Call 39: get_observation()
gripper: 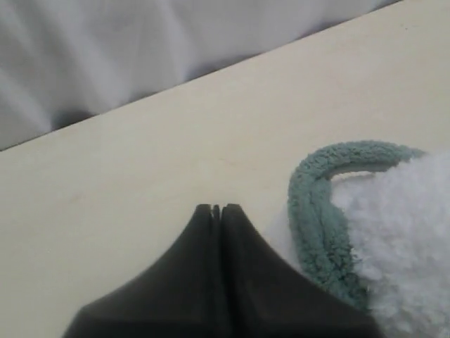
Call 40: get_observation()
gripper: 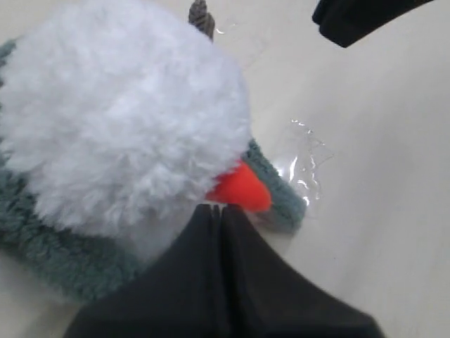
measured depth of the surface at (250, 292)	0.065 m.
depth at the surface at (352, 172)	0.321 m.
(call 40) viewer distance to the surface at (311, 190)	0.304 m.
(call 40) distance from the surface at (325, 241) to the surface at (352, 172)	0.078 m.
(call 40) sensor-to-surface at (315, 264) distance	0.265 m.
